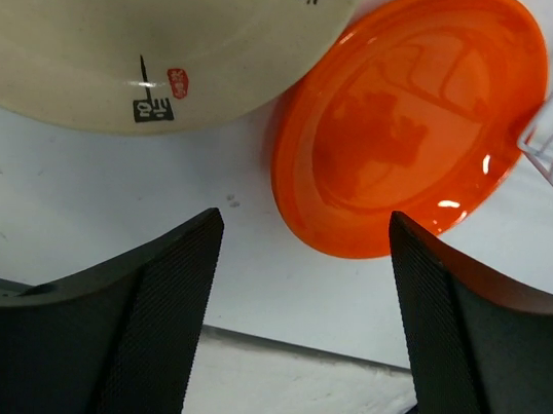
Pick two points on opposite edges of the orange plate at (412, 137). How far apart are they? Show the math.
Physical span ~ 14.6 cm
Edges: (297, 238), (521, 4)
Apparent span = sqrt((521 - 297)**2 + (238 - 4)**2) = 324 px
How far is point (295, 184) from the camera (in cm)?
18.6
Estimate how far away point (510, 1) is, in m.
0.167
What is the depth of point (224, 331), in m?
0.245
